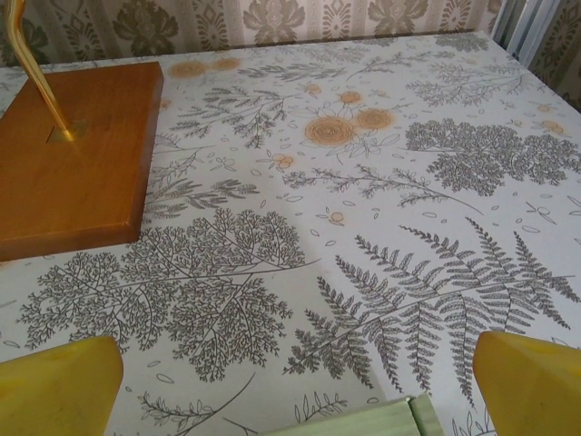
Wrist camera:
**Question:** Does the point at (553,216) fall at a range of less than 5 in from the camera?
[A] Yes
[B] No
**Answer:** [B]

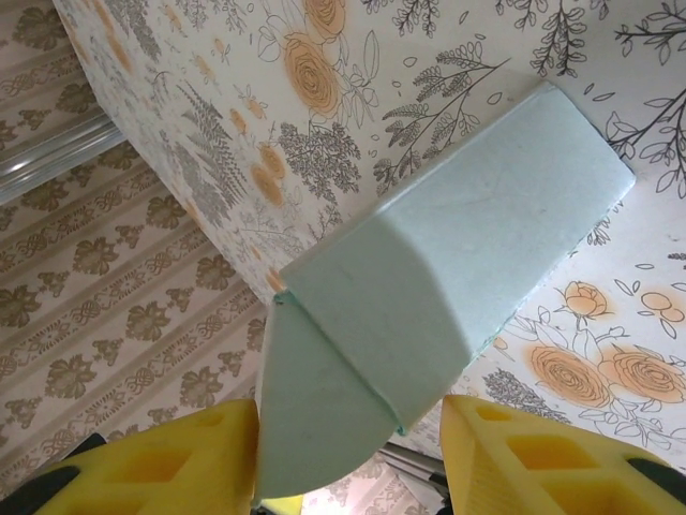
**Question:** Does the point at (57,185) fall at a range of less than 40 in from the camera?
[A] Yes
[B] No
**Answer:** [A]

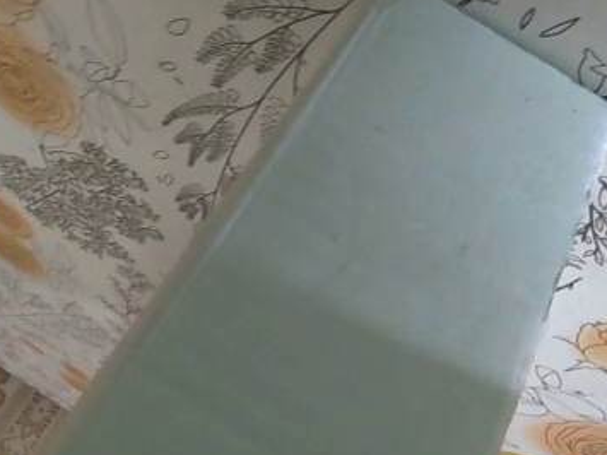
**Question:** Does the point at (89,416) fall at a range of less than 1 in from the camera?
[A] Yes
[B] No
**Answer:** [B]

